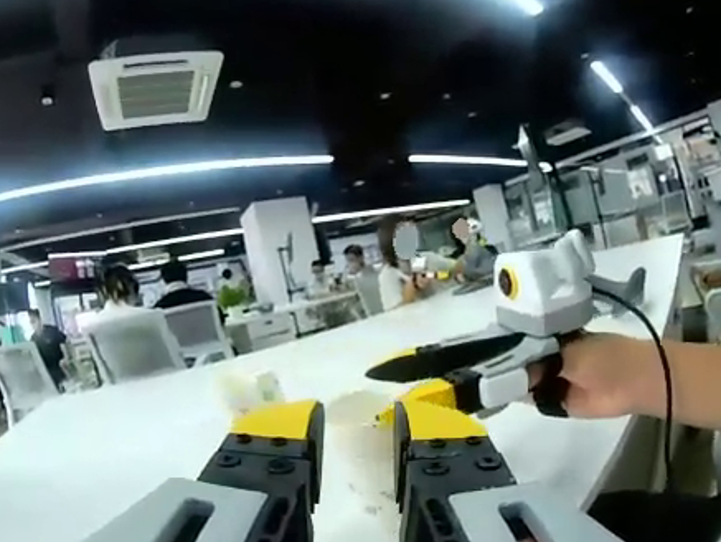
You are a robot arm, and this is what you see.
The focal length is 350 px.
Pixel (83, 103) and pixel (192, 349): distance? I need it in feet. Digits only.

7.2

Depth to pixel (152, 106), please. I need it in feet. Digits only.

6.7

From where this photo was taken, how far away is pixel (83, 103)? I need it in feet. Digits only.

6.4

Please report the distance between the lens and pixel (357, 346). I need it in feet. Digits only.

3.2

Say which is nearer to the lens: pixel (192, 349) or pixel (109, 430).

pixel (109, 430)

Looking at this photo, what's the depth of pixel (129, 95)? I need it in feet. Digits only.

5.9

